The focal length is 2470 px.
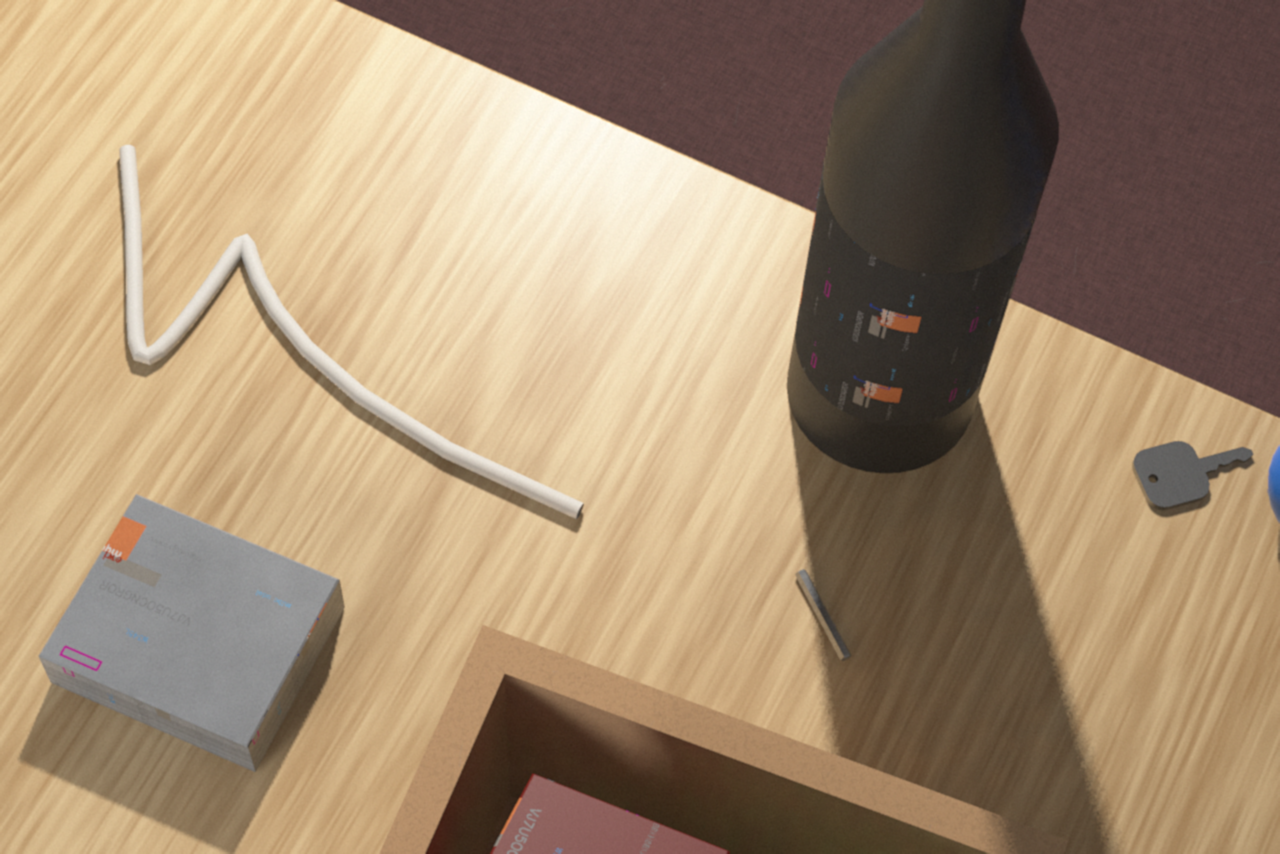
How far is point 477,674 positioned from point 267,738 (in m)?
0.139

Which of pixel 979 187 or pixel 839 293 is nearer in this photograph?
pixel 979 187

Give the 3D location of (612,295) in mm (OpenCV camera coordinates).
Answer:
(-11, -54, 1008)

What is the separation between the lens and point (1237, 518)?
38.17 inches

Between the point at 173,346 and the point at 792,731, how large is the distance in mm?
291

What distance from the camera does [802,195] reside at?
6.965 feet

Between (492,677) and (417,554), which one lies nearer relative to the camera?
(492,677)

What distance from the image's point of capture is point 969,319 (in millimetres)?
876

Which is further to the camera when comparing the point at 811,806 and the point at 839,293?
the point at 839,293

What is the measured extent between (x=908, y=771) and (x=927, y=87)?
0.886 feet

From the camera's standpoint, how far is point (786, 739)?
792mm

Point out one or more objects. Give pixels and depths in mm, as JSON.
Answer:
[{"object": "key", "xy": [1179, 472], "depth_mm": 975}]

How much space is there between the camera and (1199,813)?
2.991 ft

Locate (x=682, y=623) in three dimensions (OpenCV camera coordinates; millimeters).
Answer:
(16, 75, 941)

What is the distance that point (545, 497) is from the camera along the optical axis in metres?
0.957

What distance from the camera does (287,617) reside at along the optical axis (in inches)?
35.73

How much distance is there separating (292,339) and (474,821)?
0.778 feet

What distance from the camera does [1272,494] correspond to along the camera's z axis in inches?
37.15
